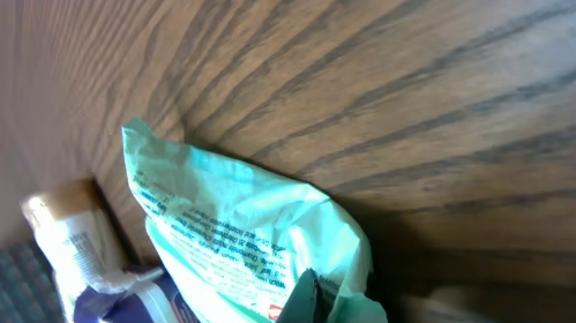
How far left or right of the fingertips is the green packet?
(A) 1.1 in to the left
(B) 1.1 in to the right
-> A
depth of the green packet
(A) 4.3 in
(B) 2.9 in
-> A
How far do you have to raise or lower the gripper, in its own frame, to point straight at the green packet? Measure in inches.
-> 0.3 in up
